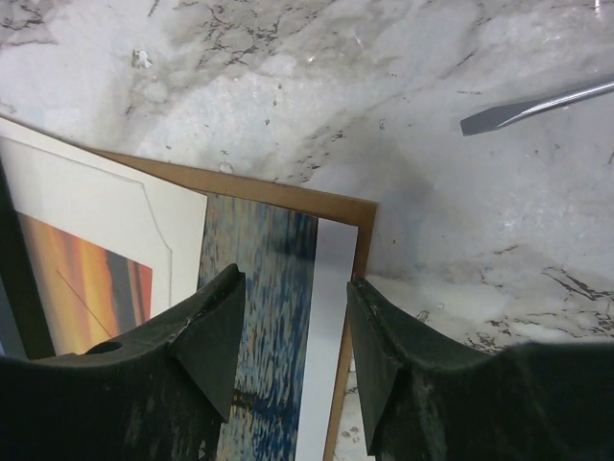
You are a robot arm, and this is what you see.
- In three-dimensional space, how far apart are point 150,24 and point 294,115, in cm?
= 6.5
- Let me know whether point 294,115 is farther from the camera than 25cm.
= No.
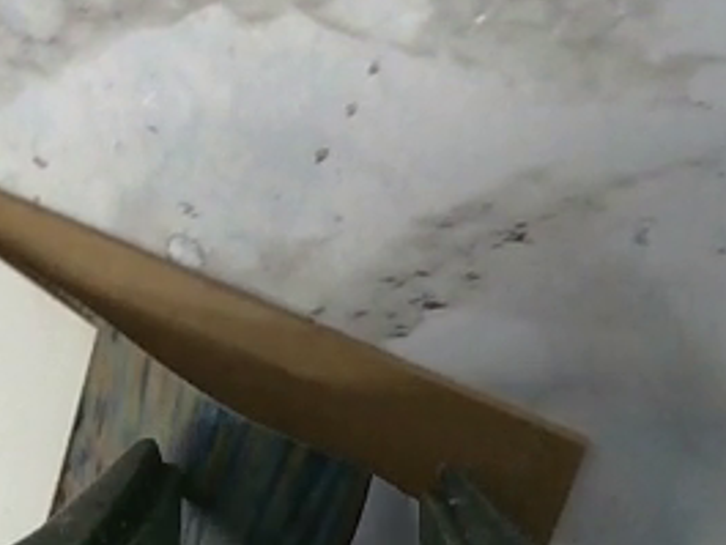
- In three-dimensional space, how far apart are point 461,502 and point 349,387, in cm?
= 3.2
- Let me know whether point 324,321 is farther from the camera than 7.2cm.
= Yes.
